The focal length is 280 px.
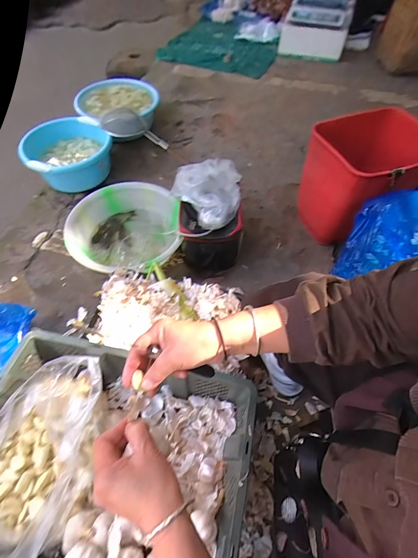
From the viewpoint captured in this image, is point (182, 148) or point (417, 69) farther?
point (417, 69)

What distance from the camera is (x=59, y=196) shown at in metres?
1.20

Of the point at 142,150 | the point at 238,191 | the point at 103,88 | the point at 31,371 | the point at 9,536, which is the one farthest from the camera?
the point at 103,88

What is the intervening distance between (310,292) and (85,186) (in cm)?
114.6

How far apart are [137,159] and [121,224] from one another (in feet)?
1.20

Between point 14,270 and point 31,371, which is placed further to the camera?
point 14,270

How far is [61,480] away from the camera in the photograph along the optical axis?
0.43 metres

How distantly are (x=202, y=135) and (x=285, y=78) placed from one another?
0.87 meters

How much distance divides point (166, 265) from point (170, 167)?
53.2cm

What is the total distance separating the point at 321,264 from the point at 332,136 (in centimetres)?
49.0

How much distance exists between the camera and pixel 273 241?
106.7 cm

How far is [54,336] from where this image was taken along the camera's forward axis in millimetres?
569

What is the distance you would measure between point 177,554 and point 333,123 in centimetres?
115.2

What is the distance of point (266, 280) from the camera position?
38.08 inches

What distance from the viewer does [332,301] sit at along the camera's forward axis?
339 mm

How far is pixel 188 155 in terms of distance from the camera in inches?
52.80

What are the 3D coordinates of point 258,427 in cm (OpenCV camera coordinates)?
(12.7, 38.2, 72.8)

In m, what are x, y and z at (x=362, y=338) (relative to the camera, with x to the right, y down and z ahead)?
(0.175, 0.068, 0.324)

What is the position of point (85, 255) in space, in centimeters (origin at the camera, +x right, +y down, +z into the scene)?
(-39.8, -7.7, 91.7)

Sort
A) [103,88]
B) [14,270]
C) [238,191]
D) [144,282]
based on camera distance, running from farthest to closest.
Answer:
[103,88] > [14,270] > [238,191] > [144,282]

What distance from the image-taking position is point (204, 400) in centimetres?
59.3

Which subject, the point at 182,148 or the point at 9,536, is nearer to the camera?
the point at 9,536

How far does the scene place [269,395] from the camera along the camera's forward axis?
0.77m
